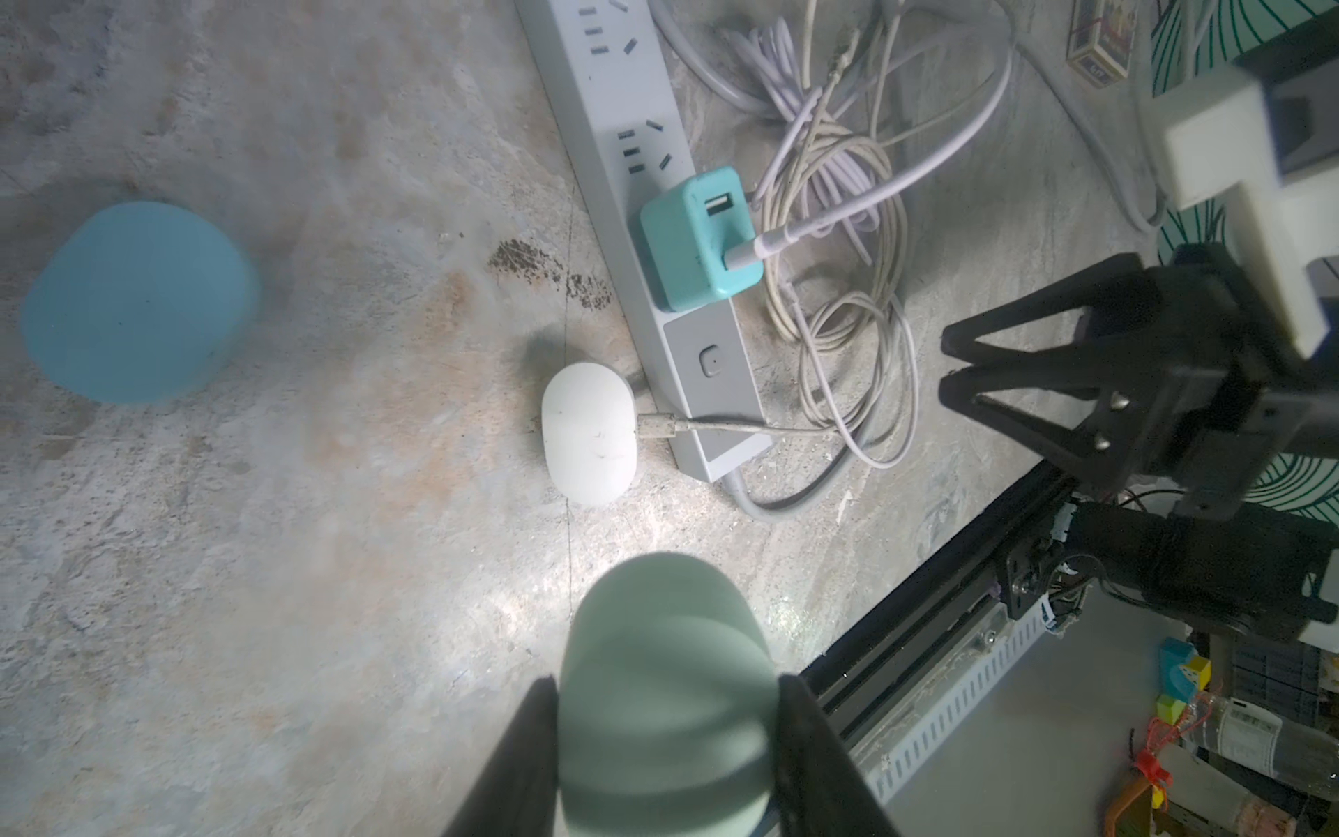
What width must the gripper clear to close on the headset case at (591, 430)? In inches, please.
1.6 in.

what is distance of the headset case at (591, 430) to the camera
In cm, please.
19.9 cm.

